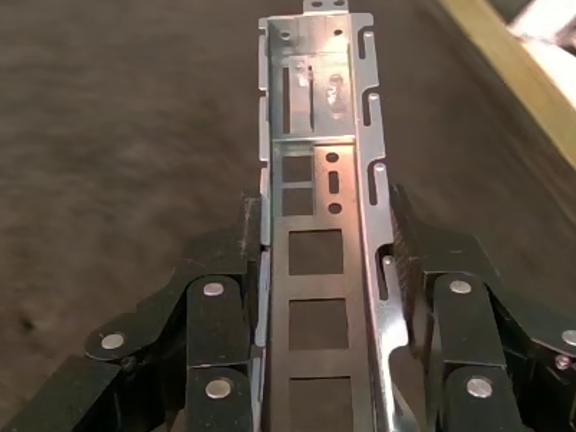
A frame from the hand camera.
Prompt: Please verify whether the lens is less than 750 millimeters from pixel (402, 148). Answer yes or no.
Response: Yes.

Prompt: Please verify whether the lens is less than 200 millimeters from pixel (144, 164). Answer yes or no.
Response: No.

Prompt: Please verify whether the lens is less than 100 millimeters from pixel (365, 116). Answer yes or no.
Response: No.

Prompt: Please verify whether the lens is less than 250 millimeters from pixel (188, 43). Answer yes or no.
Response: No.

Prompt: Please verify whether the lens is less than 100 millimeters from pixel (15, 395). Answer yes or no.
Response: No.

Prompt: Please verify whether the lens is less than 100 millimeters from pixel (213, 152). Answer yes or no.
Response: No.

